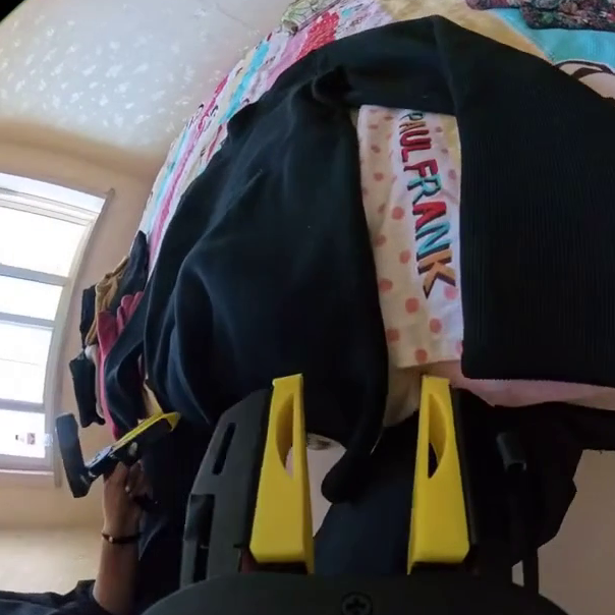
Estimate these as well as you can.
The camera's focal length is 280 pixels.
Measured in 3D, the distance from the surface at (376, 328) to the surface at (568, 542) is 77.8 centimeters.
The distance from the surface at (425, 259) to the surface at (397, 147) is 10.9 centimeters.
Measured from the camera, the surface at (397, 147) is 20.4 centimeters away.
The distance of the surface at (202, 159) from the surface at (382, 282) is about 82.0 centimeters.
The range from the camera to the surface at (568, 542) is 31.8 centimeters.
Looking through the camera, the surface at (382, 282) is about 17.6 centimeters away.
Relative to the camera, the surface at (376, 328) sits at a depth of 16.6 centimeters.
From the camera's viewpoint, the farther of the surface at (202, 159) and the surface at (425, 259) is the surface at (202, 159).
